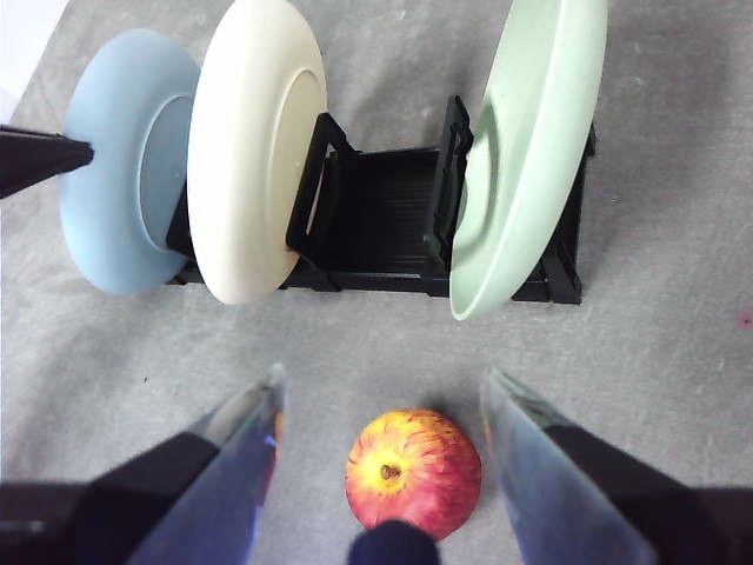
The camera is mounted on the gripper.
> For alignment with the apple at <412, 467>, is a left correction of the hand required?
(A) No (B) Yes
(A) No
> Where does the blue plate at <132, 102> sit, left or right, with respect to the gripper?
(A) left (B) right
(A) left
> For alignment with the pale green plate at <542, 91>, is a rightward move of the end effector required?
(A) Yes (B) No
(A) Yes
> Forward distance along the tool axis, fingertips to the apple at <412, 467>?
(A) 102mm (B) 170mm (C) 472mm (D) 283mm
(A) 102mm
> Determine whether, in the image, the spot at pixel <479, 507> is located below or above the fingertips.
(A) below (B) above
(A) below
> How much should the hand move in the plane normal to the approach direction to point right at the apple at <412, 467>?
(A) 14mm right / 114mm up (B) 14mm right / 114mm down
(B) 14mm right / 114mm down
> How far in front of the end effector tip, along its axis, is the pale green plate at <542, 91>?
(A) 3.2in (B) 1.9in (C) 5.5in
(A) 3.2in
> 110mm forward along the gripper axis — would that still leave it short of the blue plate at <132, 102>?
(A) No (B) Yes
(B) Yes
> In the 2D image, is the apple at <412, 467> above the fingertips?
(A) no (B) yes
(A) no
